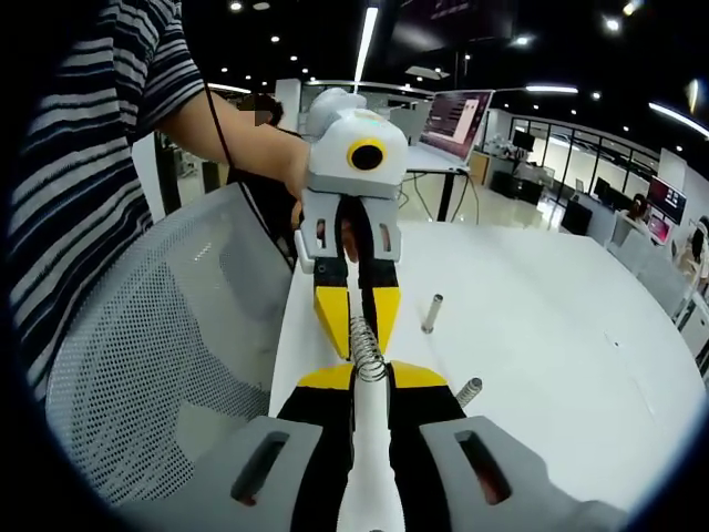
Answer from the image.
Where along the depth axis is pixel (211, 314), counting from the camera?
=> 205 mm
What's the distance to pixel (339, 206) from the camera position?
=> 186 mm
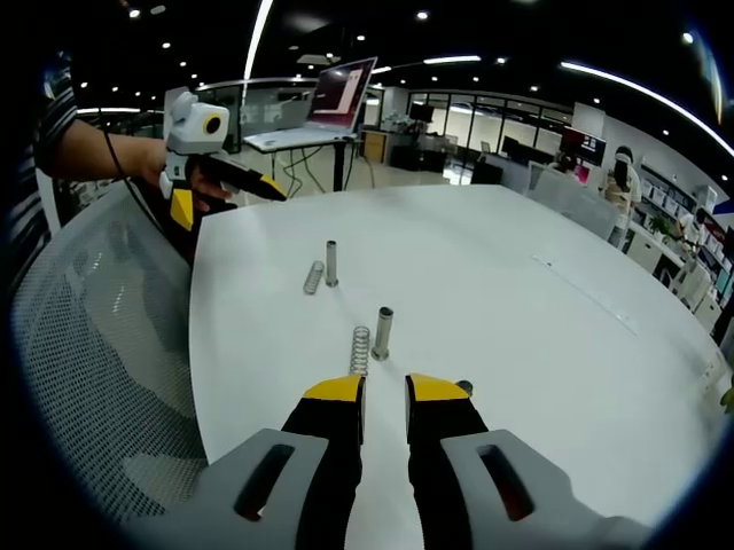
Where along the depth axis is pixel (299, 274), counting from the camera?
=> 315 mm
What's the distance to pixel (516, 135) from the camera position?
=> 4128 mm
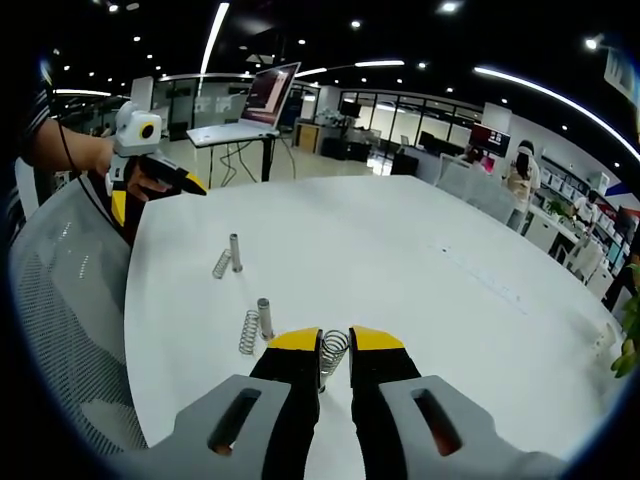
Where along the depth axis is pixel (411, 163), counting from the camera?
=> 4202 mm
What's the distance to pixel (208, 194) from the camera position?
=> 504 mm
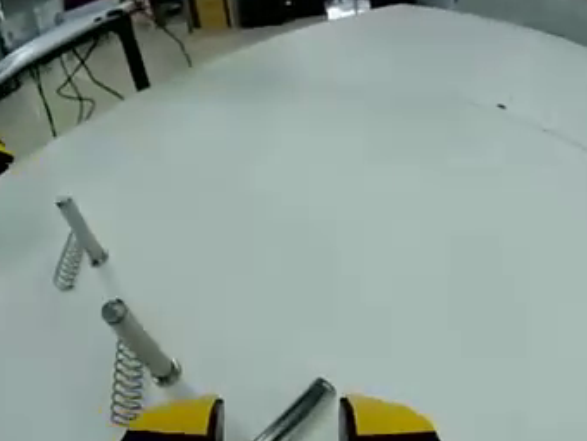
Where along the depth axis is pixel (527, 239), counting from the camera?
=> 205 mm
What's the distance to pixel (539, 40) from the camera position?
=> 634 mm
